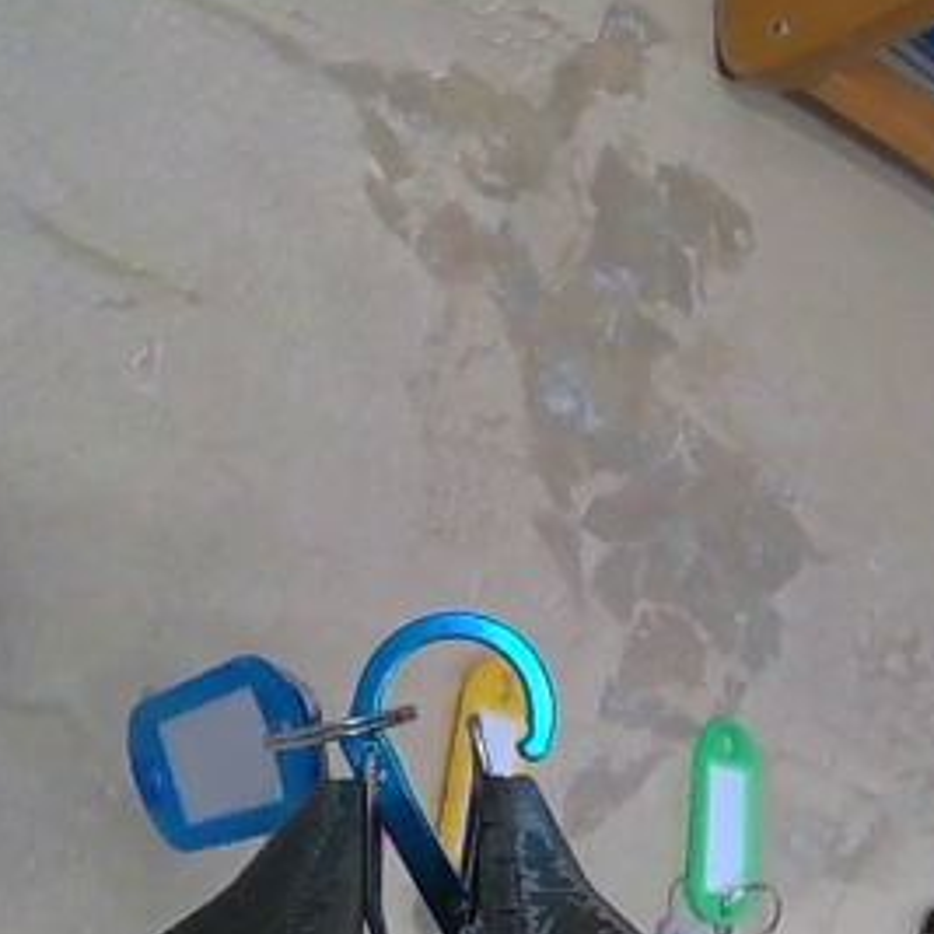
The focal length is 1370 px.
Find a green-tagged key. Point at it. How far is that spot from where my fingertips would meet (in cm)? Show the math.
Where the fingertips would meet: at (425, 811), depth ≈ 14.8 cm
Green-tagged key: at (729, 764), depth ≈ 33.2 cm
Ahead = object depth − fingertip depth = 33.2 − 14.8 = 18.4 cm
Right of the fingertips ≈ 6.4 cm
Down from the fingertips ≈ 2.0 cm
Total distance = √(ahead² + right² + down²) = √(18.4² + 6.4² + 2.0²) = 19.6 cm
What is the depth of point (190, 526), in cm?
24.5
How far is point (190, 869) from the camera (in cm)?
23.7
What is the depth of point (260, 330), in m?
0.258
